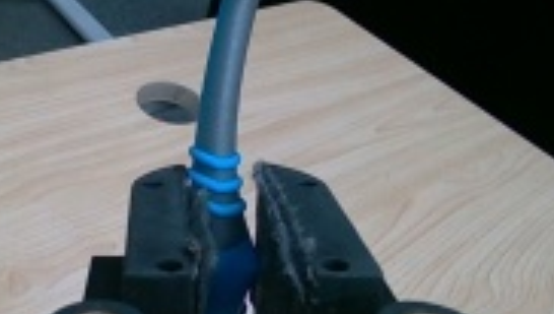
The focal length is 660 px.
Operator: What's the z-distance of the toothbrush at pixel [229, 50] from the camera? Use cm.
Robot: 9.5
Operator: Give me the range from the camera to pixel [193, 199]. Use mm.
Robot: 98
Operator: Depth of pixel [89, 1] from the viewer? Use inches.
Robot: 74.9
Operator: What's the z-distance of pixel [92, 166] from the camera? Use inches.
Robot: 15.3
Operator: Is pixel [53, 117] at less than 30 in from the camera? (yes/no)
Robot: Yes.
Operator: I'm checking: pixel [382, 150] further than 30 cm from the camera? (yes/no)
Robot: Yes.
